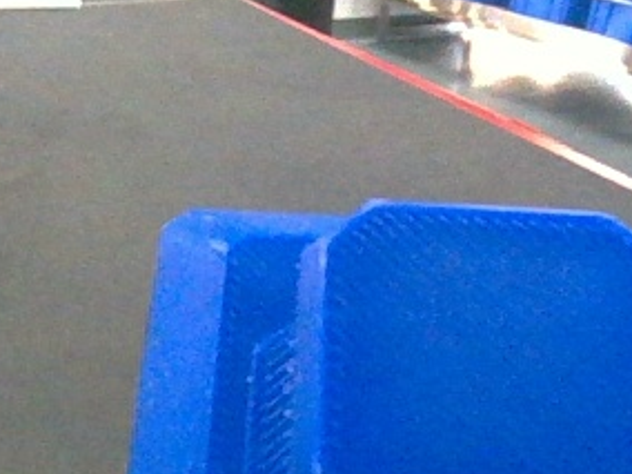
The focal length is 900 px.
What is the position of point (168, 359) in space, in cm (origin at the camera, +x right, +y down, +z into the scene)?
(-1.1, 0.9, 6.7)

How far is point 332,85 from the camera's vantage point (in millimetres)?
1089

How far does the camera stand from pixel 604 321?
6.5 centimetres

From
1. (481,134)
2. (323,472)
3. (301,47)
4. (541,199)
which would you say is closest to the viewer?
(323,472)

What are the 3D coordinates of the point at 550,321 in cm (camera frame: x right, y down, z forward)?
(1.7, 0.6, 6.5)

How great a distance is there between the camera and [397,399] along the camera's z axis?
0.059 meters

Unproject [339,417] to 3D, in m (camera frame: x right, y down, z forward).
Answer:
(0.002, 0.012, 0.058)

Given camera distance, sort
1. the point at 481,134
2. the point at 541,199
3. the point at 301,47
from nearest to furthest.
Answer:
the point at 541,199 → the point at 481,134 → the point at 301,47

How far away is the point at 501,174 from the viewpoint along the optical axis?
0.859 meters

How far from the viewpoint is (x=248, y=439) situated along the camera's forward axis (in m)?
0.063

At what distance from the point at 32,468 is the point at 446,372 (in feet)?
1.339

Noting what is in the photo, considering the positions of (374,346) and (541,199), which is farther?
(541,199)

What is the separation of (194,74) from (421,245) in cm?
106.0

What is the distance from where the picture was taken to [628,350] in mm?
63

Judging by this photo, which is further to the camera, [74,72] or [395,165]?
[74,72]

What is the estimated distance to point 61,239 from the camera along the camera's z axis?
0.672m

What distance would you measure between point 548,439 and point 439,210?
19 millimetres

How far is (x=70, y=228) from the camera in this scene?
691 mm

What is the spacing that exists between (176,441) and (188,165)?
778mm

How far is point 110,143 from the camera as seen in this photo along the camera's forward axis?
87.4cm

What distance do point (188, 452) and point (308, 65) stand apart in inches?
43.96

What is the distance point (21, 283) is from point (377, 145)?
0.419 meters

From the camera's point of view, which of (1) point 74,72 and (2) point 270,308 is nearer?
(2) point 270,308
